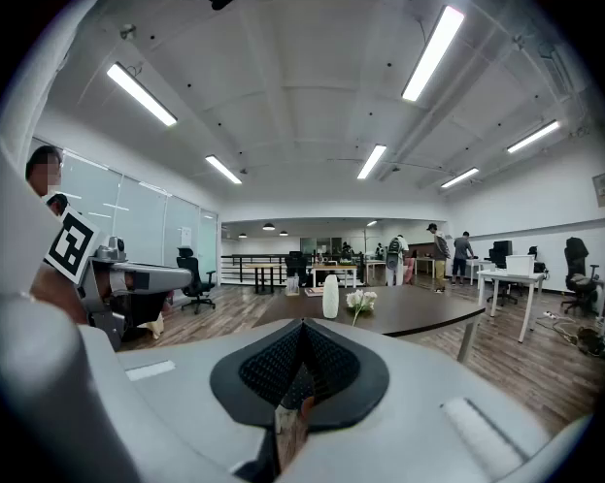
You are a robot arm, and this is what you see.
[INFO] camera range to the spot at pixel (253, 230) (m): 5.85
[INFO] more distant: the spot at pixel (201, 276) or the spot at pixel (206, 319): spot at pixel (201, 276)
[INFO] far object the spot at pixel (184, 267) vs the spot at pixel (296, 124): spot at pixel (296, 124)
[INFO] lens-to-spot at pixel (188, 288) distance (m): 2.12
